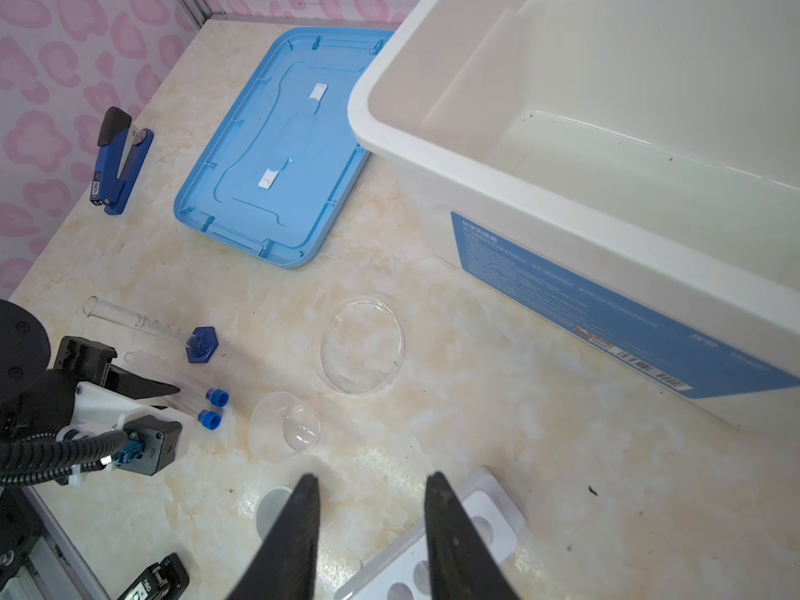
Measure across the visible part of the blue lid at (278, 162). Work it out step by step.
Actual span ≈ 34.0 cm
Opposite edges: (234, 247), (350, 29)
Span in the image = √((350 - 234)² + (247 - 29)²) = 247 px
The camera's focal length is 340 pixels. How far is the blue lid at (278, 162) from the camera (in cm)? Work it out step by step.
Distance = focal length × actual span / span in the image = 340 × 34.0 / 247 = 46.8 cm
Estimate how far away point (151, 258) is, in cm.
46.7
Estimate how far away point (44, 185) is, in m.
0.59
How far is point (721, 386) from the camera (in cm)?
19.0
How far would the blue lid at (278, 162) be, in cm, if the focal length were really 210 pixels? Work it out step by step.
Distance = focal length × actual span / span in the image = 210 × 34.0 / 247 = 28.9 cm
